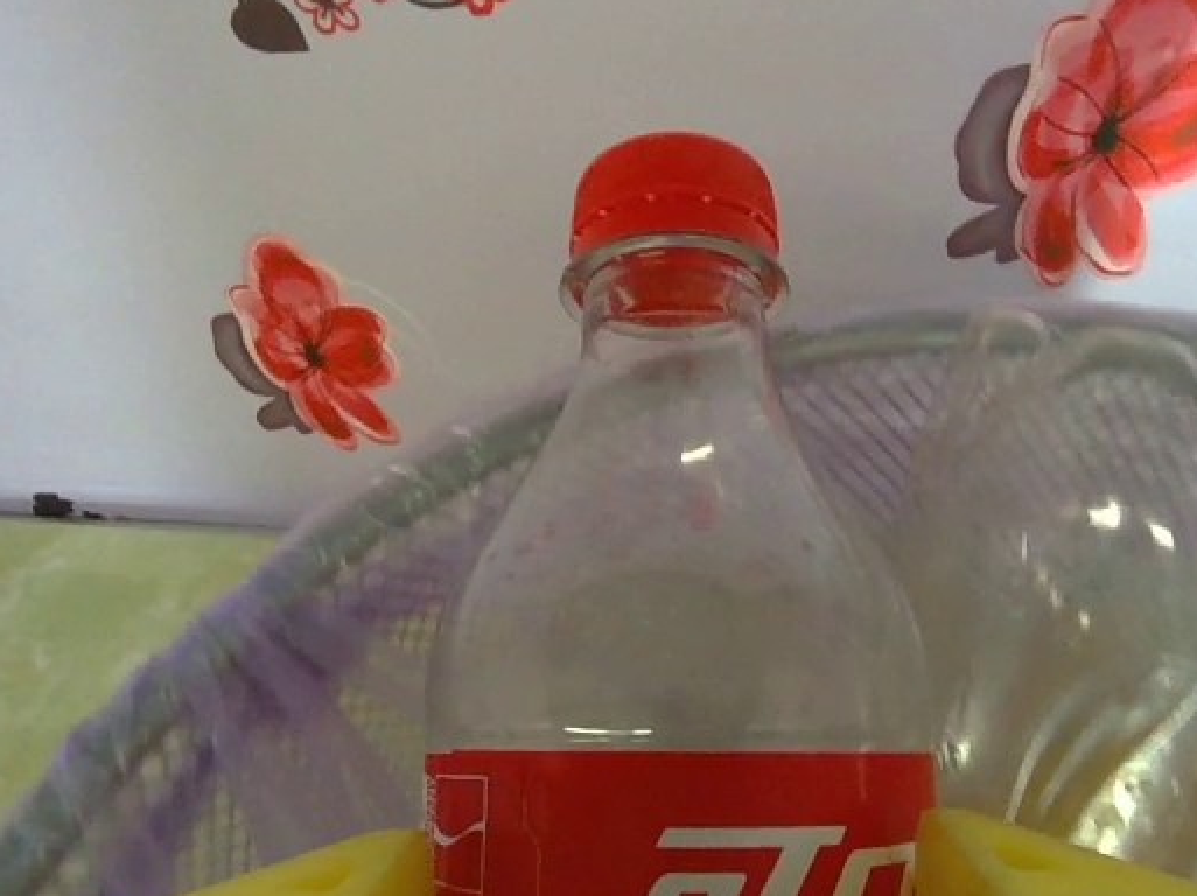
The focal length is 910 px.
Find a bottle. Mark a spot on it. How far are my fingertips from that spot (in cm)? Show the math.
Where the fingertips would meet: pixel (672, 866), depth ~ 9.3 cm
Bottle: pixel (682, 729), depth ~ 8.2 cm
Ahead = object depth - fingertip depth = 8.2 - 9.3 = -1.1 cm
Right of the fingertips ~ 0.1 cm
Down from the fingertips ~ -1.7 cm
Straight-line distance = sqrt(ahead**2 + right**2 + down**2) = sqrt((-1.1)**2 + 0.1**2 + (-1.7)**2) = 2.0 cm
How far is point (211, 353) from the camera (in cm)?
42.3
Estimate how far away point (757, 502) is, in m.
0.098
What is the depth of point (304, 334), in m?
0.410
